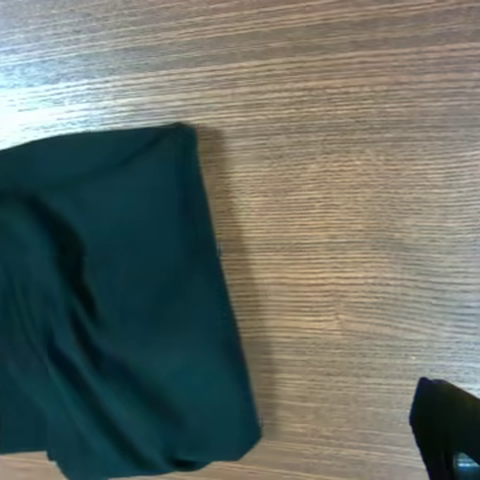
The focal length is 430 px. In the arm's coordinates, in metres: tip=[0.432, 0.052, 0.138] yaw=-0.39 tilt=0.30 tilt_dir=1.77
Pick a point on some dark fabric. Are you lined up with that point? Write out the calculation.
Dark fabric: pixel (12, 264)
Going straight down, the gripper lands at: (261, 255)
Error right in the picture ~ -0.146 m
Error up in the picture ~ -0.009 m
Picture right, in the arm's axes = (cos(yaw), sin(yaw)) = (cos(-0.39), sin(-0.39)) = (0.925, -0.380)
Picture up, in the arm's axes = (-sin(yaw), cos(yaw)) = (0.380, 0.925)
Move = error right * picture right + error up * picture up = -0.146 * (0.925, -0.380) + (-0.009) * (0.380, 0.925) = (-0.138, 0.047) m
Goal = tip + move = (0.432, 0.052) + (-0.138, 0.047) = (0.294, 0.099) m
Distance to move = sqrt((-0.138)**2 + 0.047**2) = 0.146 m
Lined up (within 0.02 m)? 0.146 >= 0.02, so no
